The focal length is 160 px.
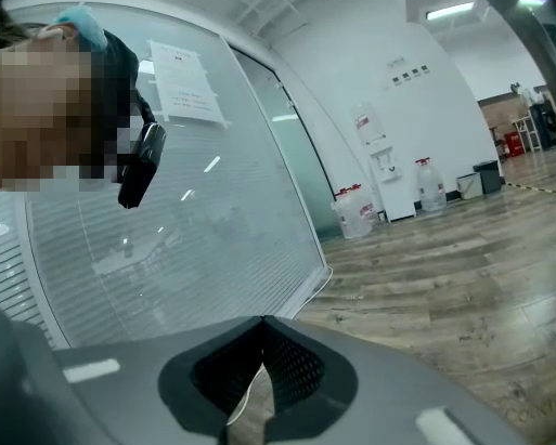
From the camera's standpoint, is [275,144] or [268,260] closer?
[268,260]

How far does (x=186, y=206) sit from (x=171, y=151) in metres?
0.23

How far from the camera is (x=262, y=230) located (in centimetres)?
79.0

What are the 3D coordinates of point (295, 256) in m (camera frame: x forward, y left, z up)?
(0.943, -0.103, -0.196)

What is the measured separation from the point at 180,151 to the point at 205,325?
0.66 metres

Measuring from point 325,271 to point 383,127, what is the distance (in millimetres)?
1769

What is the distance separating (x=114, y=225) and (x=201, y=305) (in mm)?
372

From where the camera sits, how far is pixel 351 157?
194.1 centimetres

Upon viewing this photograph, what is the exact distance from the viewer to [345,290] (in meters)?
0.81

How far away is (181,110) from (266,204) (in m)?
0.61

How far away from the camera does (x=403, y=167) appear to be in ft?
5.17

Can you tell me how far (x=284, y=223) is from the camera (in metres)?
0.94

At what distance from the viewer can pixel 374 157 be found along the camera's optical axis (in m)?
1.62

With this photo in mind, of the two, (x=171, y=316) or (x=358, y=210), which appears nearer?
(x=171, y=316)

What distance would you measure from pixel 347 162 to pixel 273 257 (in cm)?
173.4

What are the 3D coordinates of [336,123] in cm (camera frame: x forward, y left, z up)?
(193.1, -76.6, 127.9)

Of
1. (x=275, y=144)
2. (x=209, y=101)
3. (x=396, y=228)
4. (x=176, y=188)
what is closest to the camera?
(x=176, y=188)

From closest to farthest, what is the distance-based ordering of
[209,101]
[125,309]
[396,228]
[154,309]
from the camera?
[125,309] < [154,309] < [209,101] < [396,228]

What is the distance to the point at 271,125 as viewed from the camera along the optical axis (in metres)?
1.13

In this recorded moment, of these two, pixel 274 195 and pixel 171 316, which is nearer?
pixel 171 316

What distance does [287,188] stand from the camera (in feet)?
3.47

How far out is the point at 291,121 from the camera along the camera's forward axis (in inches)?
73.79

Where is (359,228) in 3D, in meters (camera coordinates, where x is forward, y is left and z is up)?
(1.672, -0.872, -0.060)
